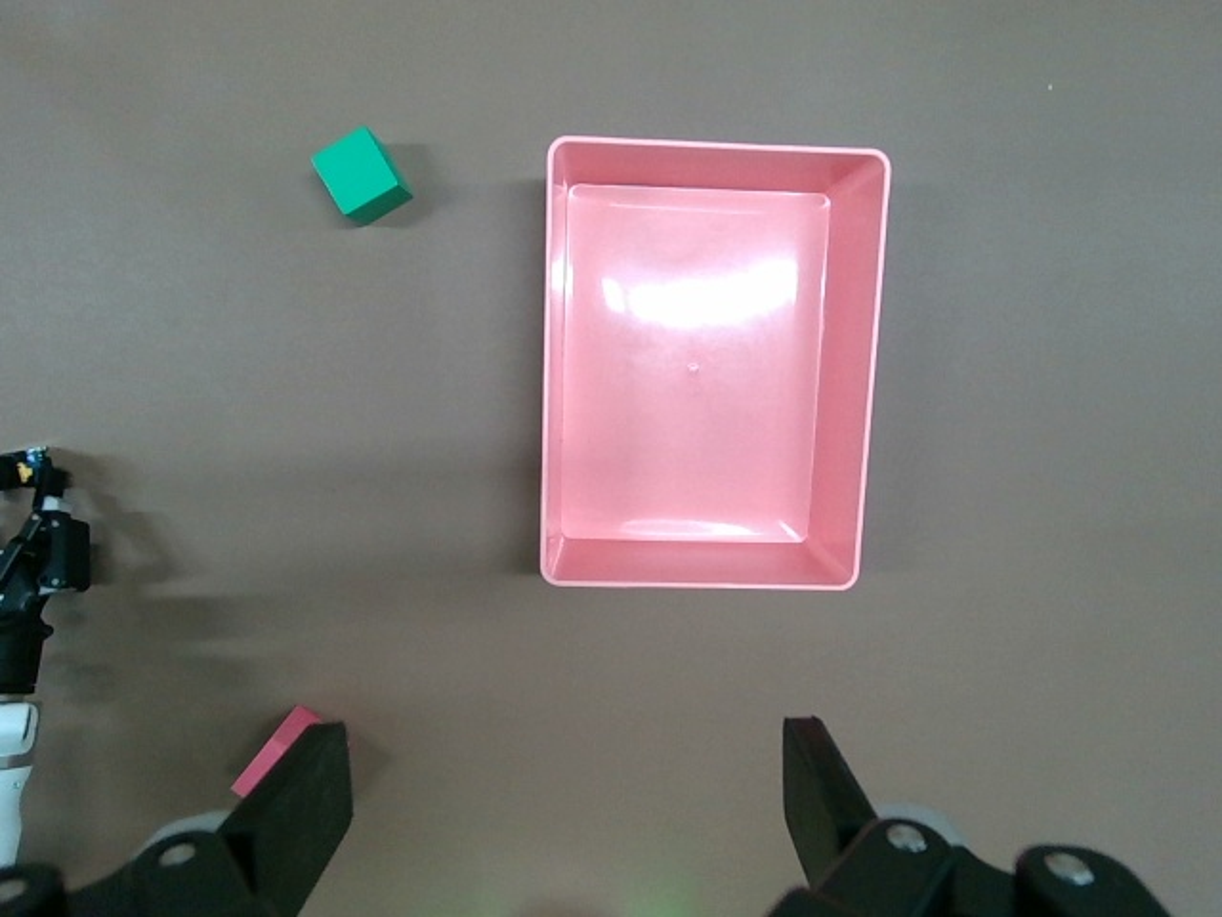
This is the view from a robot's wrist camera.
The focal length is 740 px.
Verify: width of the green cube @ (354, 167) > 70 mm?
No.
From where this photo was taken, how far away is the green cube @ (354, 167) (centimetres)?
55.1 cm.
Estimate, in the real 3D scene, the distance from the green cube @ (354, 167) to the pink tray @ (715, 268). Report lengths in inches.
11.5 in.
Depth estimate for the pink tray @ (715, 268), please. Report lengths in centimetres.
61.8 cm.
